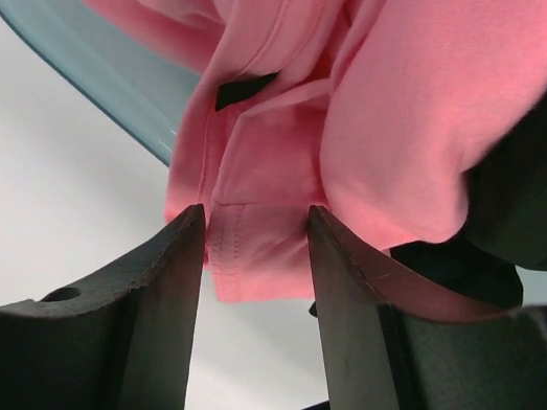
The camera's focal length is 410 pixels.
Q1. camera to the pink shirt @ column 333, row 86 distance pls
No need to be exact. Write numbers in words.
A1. fourteen centimetres

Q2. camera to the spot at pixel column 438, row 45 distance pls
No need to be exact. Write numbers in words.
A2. eleven centimetres

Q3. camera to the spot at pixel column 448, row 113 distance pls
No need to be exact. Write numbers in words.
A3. twelve centimetres

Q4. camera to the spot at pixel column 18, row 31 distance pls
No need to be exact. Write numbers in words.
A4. twenty-three centimetres

